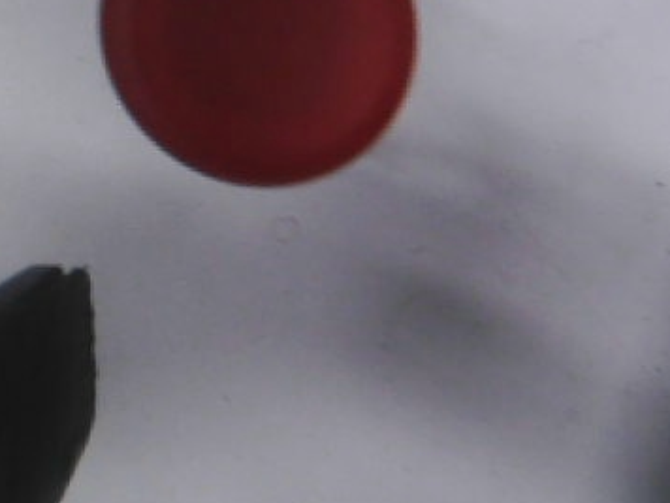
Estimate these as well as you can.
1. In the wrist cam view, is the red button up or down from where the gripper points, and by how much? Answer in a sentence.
In the gripper frame, the vertical correction needed to align with the red button is 0.043 m up.
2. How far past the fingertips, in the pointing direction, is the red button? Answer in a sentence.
The gripper's remaining advance to be level with the red button is 0.009 m.
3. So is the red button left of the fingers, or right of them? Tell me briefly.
Measured against the claw, the red button lies left.
